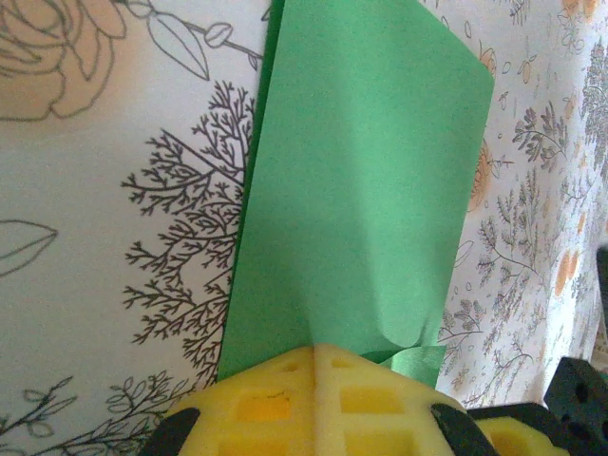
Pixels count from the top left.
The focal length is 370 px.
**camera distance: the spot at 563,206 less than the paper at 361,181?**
No.

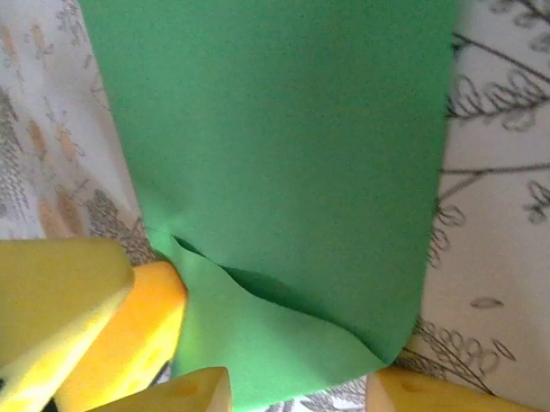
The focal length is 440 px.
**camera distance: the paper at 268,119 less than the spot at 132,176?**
Yes.

